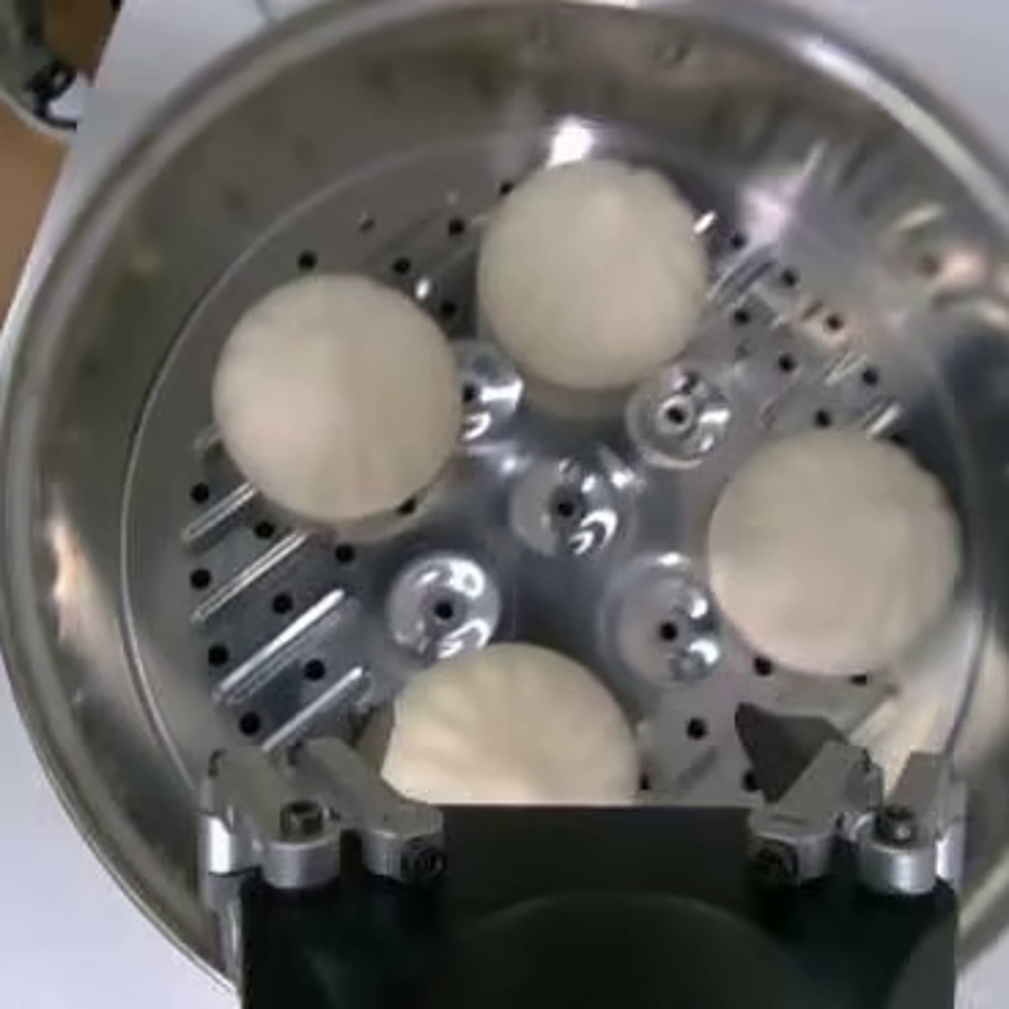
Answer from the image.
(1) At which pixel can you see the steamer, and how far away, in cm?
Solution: (78, 409), 24.7 cm
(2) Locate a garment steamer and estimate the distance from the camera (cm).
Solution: I can't find the garment steamer in this picture.
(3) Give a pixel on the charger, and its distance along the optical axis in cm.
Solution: The camera can't see the charger from here.
